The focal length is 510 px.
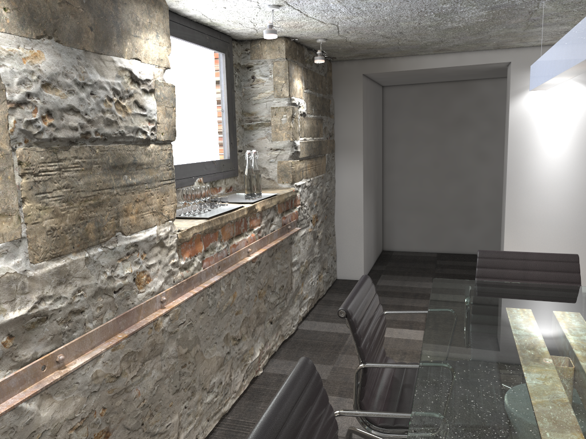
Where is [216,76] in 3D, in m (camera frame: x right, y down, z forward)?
(-0.51, -0.95, 3.37)

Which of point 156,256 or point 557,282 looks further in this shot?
point 557,282

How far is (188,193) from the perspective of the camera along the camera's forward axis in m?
2.47

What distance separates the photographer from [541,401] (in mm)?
1401

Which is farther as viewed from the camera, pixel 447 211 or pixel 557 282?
pixel 447 211

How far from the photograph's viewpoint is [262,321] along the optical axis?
321 centimetres

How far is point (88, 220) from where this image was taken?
1.66 meters

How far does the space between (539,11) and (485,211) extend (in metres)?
3.20

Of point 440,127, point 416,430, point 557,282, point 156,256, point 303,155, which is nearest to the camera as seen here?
point 416,430

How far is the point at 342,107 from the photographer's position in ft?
16.0

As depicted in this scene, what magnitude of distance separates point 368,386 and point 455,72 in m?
3.90

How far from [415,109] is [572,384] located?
16.0 ft

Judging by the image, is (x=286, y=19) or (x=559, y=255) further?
(x=286, y=19)

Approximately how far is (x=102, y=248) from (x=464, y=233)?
509cm

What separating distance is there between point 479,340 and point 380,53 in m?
3.25

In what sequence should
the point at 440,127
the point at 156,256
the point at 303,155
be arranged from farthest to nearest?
the point at 440,127 → the point at 303,155 → the point at 156,256

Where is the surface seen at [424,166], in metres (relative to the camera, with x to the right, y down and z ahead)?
(1.57, -0.63, 6.07)

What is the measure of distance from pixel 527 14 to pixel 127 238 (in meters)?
2.73

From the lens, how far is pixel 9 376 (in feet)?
4.39

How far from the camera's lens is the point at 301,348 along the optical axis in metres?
3.51

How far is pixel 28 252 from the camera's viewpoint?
143 cm

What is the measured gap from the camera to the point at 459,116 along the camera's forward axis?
5.86 meters

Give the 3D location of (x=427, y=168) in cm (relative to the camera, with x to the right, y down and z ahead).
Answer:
(160, -61, 606)
